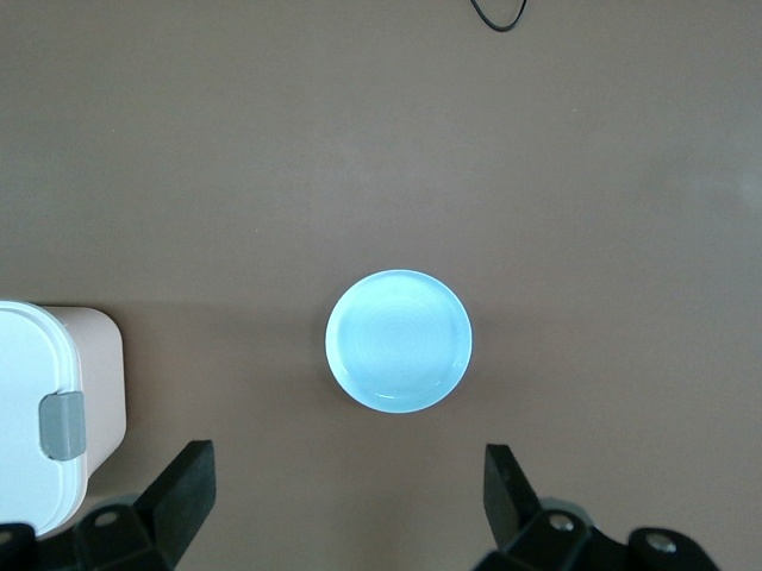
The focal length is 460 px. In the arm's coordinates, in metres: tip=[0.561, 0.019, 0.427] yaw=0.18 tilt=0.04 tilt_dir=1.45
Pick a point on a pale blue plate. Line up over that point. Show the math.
Pale blue plate: at (398, 333)
Going straight down, the gripper lands at: (368, 308)
Offset right in the picture ≈ 0.037 m
Offset up in the picture ≈ -0.033 m
Picture right, in the arm's axes = (cos(yaw), sin(yaw)) = (cos(0.18), sin(0.18)) = (0.984, 0.179)
Picture up, in the arm's axes = (-sin(yaw), cos(yaw)) = (-0.179, 0.984)
Move = offset right * picture right + offset up * picture up = 0.037 * (0.984, 0.179) + (-0.033) * (-0.179, 0.984) = (0.042, -0.026) m
Goal = tip + move = (0.561, 0.019) + (0.042, -0.026) = (0.603, -0.007) m
Distance to move = sqrt(0.042^2 + (-0.026)^2) = 0.049 m
Lined up before the move (within 0.02 m)? 0.049 >= 0.02, so no
